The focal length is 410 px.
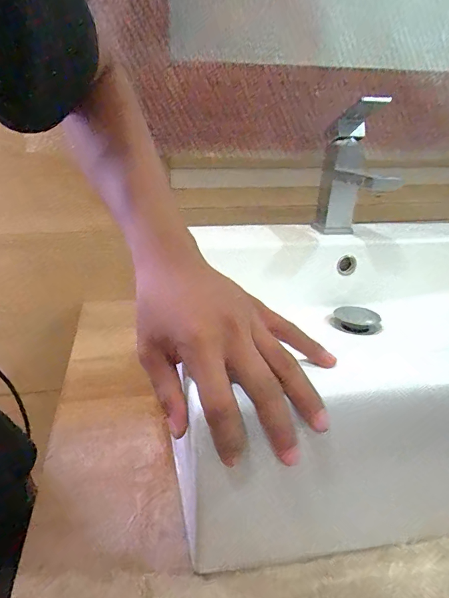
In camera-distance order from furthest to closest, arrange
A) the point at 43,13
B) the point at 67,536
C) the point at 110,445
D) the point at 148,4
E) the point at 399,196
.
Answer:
the point at 399,196 → the point at 148,4 → the point at 110,445 → the point at 67,536 → the point at 43,13

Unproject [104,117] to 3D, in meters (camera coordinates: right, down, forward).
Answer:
(-0.093, -0.141, 0.321)

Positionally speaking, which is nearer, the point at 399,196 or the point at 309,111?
the point at 309,111

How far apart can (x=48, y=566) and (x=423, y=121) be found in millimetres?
943

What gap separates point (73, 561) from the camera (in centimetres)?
29.5

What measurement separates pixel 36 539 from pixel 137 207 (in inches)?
10.49

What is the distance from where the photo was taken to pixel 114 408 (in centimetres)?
45.6

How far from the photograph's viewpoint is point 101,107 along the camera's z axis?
32.0 centimetres

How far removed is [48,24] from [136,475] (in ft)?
1.184

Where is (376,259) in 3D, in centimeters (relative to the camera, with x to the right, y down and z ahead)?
(23.0, -5.9, 63.9)

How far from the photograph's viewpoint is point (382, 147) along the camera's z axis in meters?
0.819

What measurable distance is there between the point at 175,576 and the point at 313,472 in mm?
129

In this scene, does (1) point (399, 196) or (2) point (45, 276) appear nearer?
(2) point (45, 276)

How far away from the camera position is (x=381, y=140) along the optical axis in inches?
32.03

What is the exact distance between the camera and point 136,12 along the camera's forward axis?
595 mm

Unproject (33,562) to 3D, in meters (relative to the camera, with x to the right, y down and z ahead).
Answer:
(-0.139, 0.192, 0.293)

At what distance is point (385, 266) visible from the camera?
0.639 meters

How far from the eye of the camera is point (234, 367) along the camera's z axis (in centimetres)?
24.1

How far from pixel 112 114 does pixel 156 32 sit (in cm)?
36.3

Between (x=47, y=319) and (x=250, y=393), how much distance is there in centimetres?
59.2

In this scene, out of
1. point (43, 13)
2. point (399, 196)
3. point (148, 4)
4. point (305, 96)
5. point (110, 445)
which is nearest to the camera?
point (43, 13)

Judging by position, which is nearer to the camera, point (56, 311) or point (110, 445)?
point (110, 445)

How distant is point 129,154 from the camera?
0.326 meters
